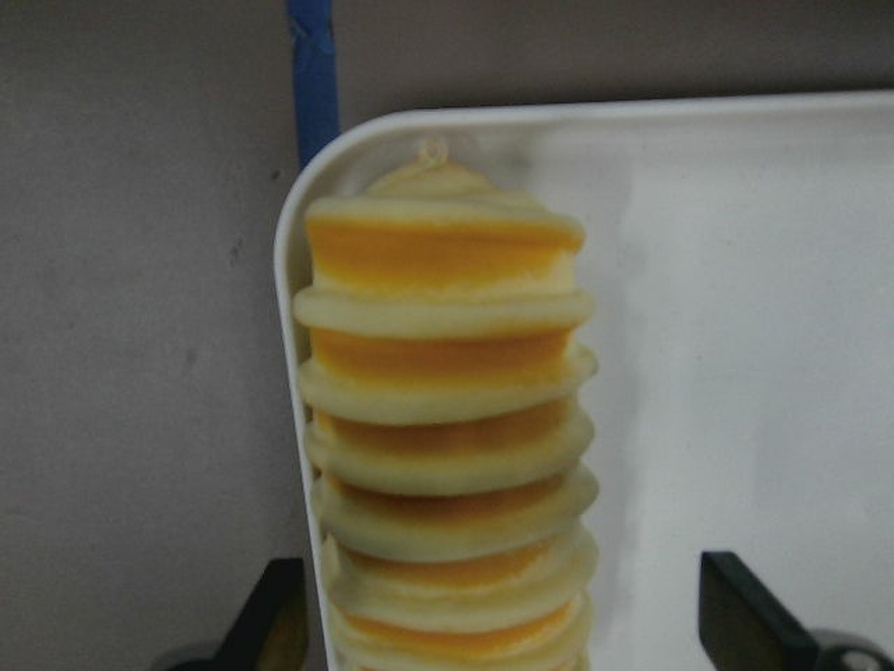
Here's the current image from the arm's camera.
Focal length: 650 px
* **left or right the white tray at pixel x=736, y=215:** right
